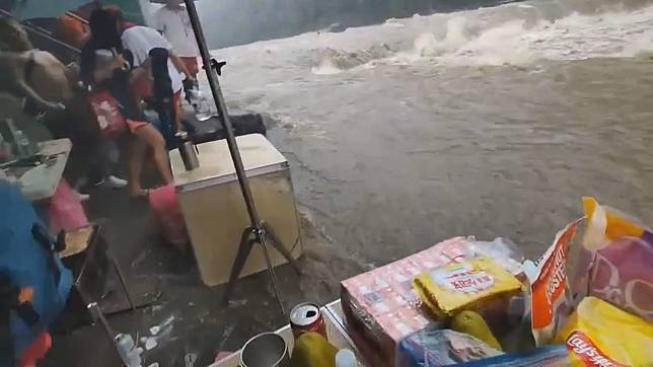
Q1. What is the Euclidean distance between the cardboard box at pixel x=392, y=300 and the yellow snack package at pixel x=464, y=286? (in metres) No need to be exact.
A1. About 0.18 metres.

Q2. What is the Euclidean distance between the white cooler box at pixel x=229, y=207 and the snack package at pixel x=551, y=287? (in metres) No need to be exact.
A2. About 1.41 metres.

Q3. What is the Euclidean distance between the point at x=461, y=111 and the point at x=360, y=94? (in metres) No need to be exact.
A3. About 0.48 metres.

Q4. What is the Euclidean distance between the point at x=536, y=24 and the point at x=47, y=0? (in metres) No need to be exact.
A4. About 2.23 metres.

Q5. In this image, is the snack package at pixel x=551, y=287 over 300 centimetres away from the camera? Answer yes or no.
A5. No.

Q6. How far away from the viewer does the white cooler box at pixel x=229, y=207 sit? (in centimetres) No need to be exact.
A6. About 287 centimetres.

